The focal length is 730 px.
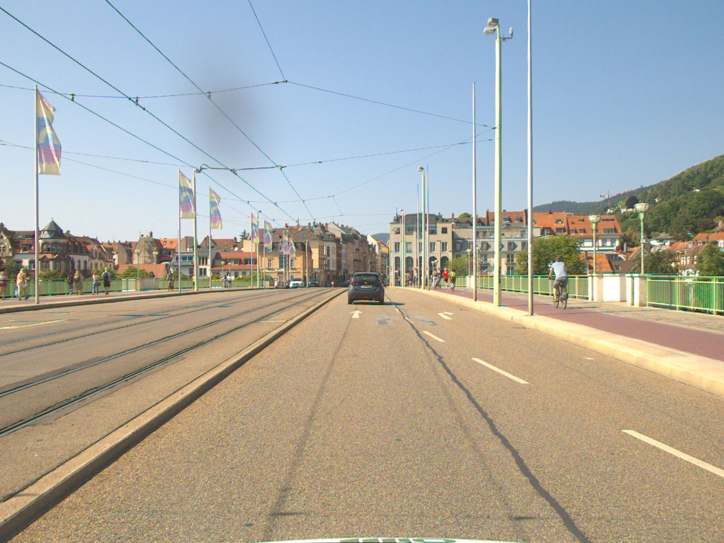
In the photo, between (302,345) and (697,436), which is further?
(302,345)

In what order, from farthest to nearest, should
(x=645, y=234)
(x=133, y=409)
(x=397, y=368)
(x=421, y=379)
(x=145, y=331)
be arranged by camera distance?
(x=645, y=234) > (x=145, y=331) > (x=397, y=368) > (x=421, y=379) > (x=133, y=409)

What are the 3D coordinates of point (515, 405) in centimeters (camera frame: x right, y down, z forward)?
(180, 149, 858)

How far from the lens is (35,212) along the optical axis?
114ft

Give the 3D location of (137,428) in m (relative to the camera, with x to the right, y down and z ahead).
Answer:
(-2.08, 1.38, 6.77)

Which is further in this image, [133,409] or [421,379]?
[421,379]

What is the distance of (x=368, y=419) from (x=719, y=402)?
14.1ft

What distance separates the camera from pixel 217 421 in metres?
7.48

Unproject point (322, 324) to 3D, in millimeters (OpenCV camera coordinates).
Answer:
(-1139, 1455, 20981)

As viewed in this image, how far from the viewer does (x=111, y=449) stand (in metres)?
5.92

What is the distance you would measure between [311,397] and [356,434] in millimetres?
1881

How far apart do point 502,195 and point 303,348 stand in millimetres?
16381

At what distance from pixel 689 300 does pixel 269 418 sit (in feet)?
60.8

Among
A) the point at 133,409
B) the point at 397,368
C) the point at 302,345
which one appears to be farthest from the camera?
the point at 302,345

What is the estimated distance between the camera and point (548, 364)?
12355 mm

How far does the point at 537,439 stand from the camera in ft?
22.3

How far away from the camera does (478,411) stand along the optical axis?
26.9 feet

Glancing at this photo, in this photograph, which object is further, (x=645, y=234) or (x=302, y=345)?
(x=645, y=234)

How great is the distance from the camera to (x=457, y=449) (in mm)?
6398

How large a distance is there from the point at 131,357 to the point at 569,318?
12.8 m

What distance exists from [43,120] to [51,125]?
0.43 meters

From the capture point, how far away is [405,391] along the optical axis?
9451mm

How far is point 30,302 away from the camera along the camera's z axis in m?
37.2
